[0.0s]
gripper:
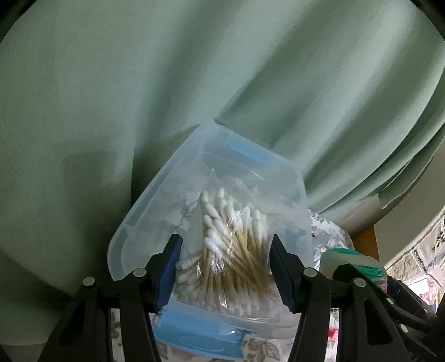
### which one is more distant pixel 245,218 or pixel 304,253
Pixel 304,253

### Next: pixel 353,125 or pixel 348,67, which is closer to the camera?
Pixel 348,67

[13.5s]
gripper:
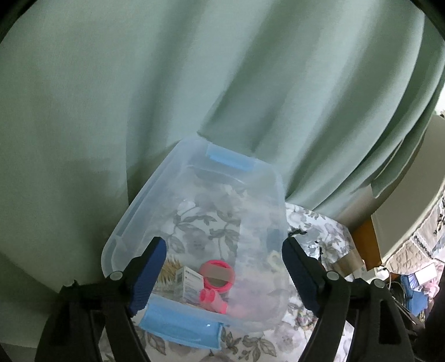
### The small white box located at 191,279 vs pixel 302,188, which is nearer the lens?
The small white box located at 191,279

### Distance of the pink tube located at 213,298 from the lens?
Approximately 19.6 cm

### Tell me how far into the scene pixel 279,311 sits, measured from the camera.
Approximately 15.0 cm

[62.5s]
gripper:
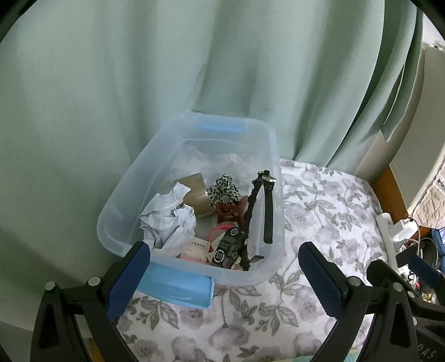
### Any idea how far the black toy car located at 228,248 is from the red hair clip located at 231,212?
Approximately 11.4 cm

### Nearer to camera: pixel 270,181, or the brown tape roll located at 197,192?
Pixel 270,181

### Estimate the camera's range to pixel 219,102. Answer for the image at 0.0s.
Approximately 33.4 cm

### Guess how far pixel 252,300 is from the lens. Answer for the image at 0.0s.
Approximately 8.9 cm

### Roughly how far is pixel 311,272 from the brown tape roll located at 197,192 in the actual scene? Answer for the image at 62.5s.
Approximately 25.3 cm

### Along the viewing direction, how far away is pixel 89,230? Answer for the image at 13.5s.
Approximately 28.0 cm

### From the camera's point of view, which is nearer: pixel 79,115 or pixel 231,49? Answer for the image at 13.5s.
Pixel 79,115

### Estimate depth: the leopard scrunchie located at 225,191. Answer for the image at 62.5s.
Approximately 36.9 cm

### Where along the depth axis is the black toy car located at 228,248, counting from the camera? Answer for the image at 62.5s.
Approximately 24.7 cm

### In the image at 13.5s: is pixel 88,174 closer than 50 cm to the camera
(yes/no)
Yes

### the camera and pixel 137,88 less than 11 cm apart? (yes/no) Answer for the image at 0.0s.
No

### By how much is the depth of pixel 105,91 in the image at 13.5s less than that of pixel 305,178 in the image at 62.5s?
28.0 cm

